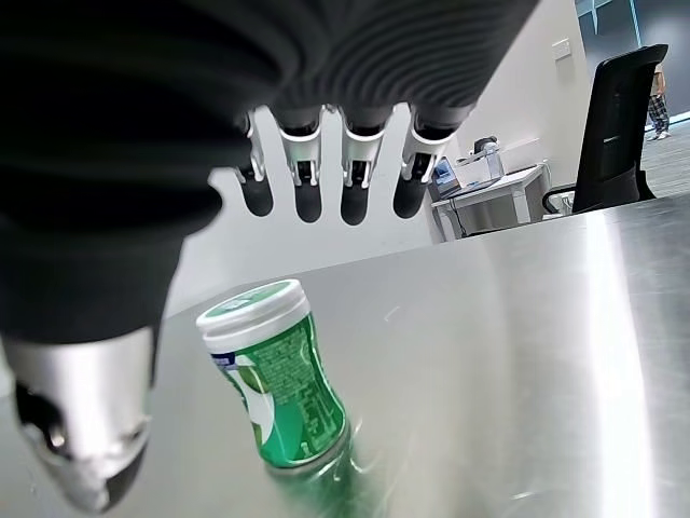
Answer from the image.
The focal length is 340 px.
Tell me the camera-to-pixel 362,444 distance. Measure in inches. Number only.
8.5
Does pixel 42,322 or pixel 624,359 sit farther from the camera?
pixel 624,359
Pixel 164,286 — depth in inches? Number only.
2.5
